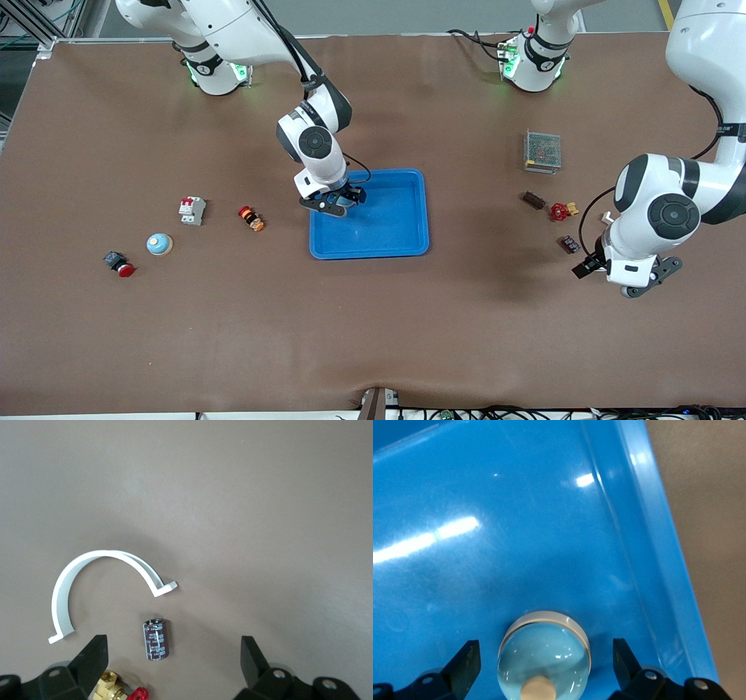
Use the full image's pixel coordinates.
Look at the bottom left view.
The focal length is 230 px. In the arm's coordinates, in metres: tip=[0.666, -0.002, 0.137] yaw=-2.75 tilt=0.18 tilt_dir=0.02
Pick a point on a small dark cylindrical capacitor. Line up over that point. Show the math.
Small dark cylindrical capacitor: pixel (155, 639)
Where the gripper would land: (197, 606)
Offset right in the picture ≈ -0.051 m
Offset up in the picture ≈ -0.037 m
Picture right, in the arm's axes = (cos(yaw), sin(yaw)) = (cos(-2.75), sin(-2.75)) = (-0.924, -0.382)
Picture up, in the arm's axes = (-sin(yaw), cos(yaw)) = (0.382, -0.924)
Move = offset right × picture right + offset up × picture up = -0.051 × (-0.924, -0.382) + (-0.037) × (0.382, -0.924) = (0.033, 0.054) m
Goal = tip + move = (0.666, -0.002) + (0.033, 0.054) = (0.699, 0.052) m
Length of the move = √(0.033² + 0.054²) = 0.063 m
Lined up before the move (within 0.02 m)? 0.063 ≥ 0.02, so no
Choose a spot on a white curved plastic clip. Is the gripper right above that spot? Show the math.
White curved plastic clip: pixel (68, 576)
Where the gripper would land: (197, 606)
Offset right in the picture ≈ -0.178 m
Offset up in the picture ≈ 0.042 m
Picture right, in the arm's axes = (cos(yaw), sin(yaw)) = (cos(-2.75), sin(-2.75)) = (-0.924, -0.382)
Picture up, in the arm's axes = (-sin(yaw), cos(yaw)) = (0.382, -0.924)
Move = offset right × picture right + offset up × picture up = -0.178 × (-0.924, -0.382) + 0.042 × (0.382, -0.924) = (0.181, 0.029) m
Goal = tip + move = (0.666, -0.002) + (0.181, 0.029) = (0.847, 0.027) m
Length of the move = √(0.181² + 0.029²) = 0.183 m
Lined up (within 0.02 m)? 0.183 ≥ 0.02, so no
